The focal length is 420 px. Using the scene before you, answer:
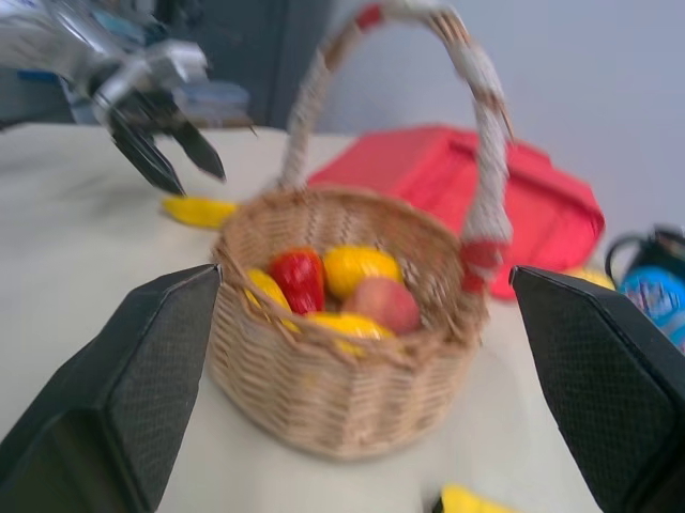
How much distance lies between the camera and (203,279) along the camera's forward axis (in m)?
0.090

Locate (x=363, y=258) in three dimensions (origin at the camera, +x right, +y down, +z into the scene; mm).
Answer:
(22, 2, 352)

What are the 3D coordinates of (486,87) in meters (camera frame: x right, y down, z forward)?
(0.071, -0.080, 0.200)

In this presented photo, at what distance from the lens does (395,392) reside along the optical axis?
218 millimetres

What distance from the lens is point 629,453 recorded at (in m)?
0.061

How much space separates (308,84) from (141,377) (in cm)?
26.7

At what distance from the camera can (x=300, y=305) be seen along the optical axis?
32.5 cm

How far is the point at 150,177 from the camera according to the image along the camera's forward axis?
36.6 centimetres

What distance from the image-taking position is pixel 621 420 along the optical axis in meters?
0.063

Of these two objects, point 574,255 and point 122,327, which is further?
point 574,255

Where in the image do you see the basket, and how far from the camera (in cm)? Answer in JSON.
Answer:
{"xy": [343, 386], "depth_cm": 21.4}

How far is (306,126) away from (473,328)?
184mm

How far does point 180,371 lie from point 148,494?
20 mm

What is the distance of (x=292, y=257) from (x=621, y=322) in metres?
0.285

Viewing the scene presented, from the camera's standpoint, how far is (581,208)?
20.56 inches

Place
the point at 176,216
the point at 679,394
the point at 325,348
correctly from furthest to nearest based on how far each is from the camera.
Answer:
1. the point at 176,216
2. the point at 325,348
3. the point at 679,394

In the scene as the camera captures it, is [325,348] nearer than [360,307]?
Yes

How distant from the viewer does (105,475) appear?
5.7 cm
